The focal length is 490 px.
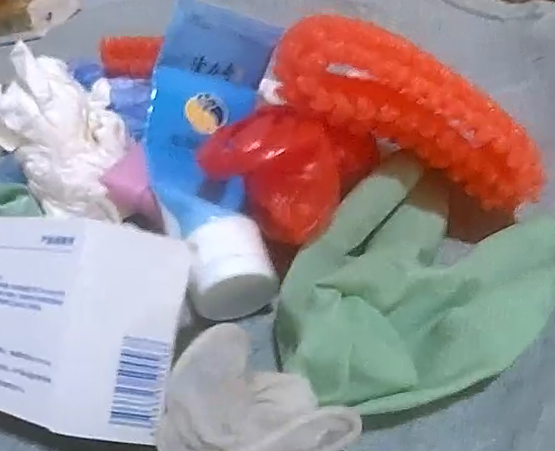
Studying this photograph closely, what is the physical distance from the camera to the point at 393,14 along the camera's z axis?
389 millimetres

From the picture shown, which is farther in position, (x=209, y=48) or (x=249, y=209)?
(x=209, y=48)

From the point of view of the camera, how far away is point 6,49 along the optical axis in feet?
1.85

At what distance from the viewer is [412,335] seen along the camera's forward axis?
14.4 centimetres

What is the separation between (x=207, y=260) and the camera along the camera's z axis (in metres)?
0.15

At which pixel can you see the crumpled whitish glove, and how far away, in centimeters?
(251,411), 10.7 centimeters

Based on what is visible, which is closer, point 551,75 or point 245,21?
point 245,21

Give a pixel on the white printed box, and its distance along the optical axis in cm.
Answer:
(36,323), 11.3 cm

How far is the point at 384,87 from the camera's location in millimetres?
154

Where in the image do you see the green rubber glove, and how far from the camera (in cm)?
(418, 300), 14.7 cm

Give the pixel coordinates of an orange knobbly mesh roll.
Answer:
[402,108]

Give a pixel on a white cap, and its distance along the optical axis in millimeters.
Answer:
(234, 270), 145 millimeters

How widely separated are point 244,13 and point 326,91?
0.32 m

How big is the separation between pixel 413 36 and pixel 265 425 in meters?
0.34

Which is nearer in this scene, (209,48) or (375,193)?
(375,193)

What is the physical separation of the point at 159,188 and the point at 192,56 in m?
0.07

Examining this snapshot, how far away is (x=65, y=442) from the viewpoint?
0.13 metres

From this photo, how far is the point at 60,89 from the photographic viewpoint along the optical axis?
0.608 ft

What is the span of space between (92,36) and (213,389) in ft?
1.62

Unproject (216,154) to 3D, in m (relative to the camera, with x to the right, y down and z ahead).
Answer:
(-0.020, -0.024, 0.161)

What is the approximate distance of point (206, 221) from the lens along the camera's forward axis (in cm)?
15.8

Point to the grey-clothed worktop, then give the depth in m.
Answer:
(537,443), 0.113 m

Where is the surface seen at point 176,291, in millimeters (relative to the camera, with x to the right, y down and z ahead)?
(-26, 17, 125)
